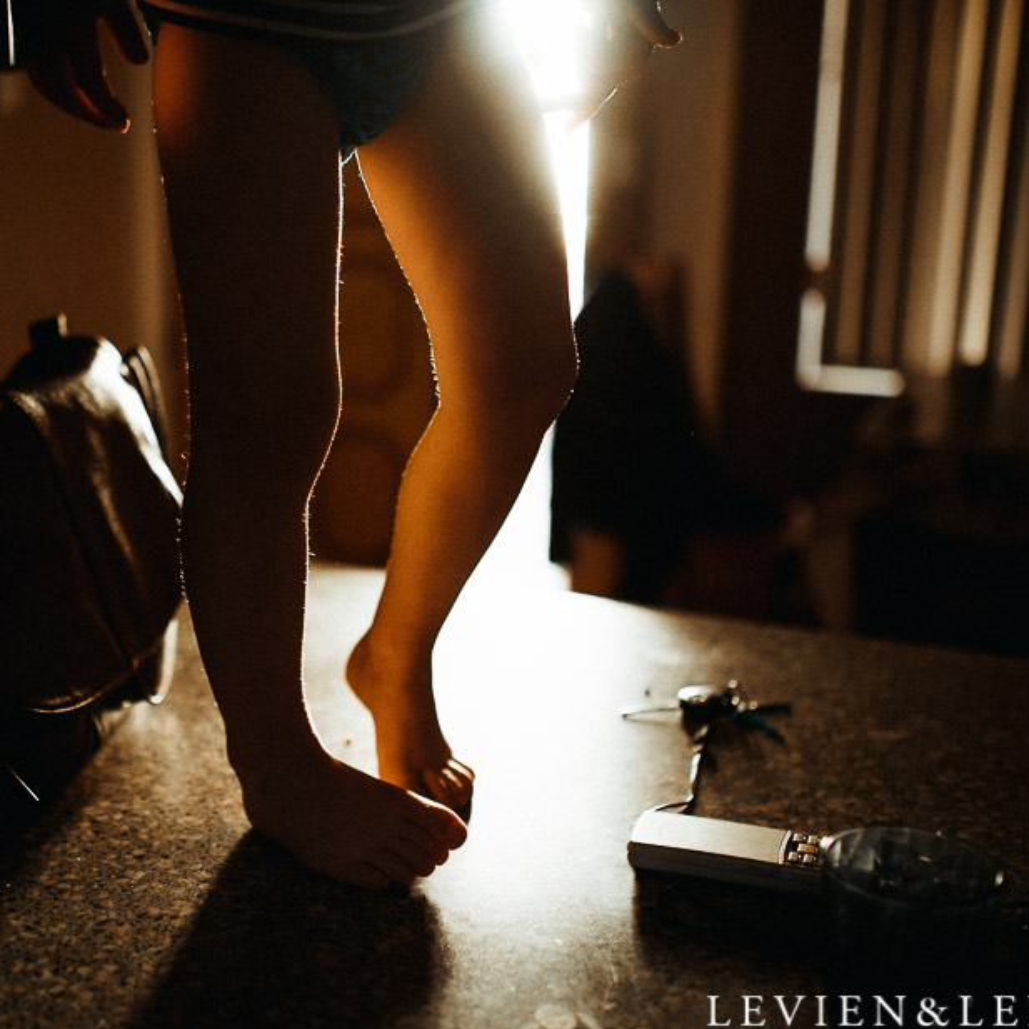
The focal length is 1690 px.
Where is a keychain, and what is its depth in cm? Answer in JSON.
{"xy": [704, 719], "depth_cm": 112.8}
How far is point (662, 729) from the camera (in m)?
1.13
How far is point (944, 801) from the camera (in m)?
1.02
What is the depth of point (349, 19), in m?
0.88
